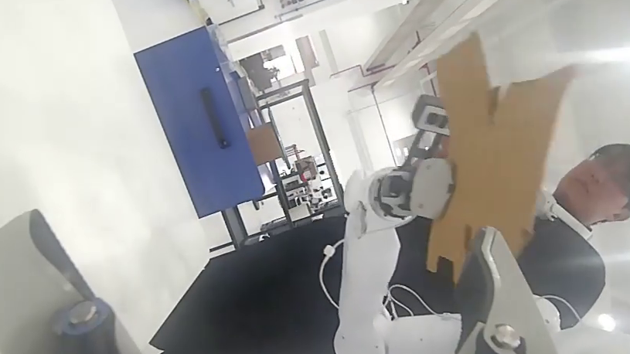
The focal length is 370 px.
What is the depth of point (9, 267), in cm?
7.9
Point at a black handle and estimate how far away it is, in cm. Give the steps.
Location: (205, 93)
Opposite edges: (204, 89), (225, 149)
Apparent size = √((225 − 204)² + (149 − 89)²) = 64 px
Physical size ≈ 13.8 cm
Distance = focal length × physical size / apparent size = 370 × 13.8 / 64 = 79.8 cm
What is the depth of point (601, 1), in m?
4.154
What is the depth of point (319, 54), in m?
7.280
